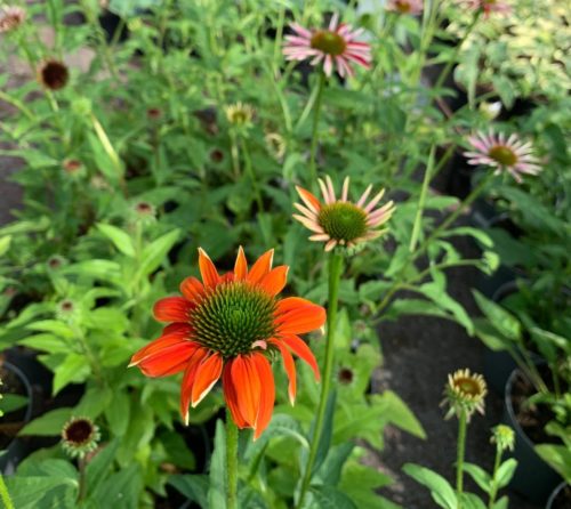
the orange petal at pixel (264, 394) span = 0.036m.
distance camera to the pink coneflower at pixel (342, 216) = 0.437m.
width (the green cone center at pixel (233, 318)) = 0.039m.
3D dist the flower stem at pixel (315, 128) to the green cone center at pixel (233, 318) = 0.271m.
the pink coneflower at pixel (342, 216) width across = 0.050m.
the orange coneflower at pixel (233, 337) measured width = 0.084m.
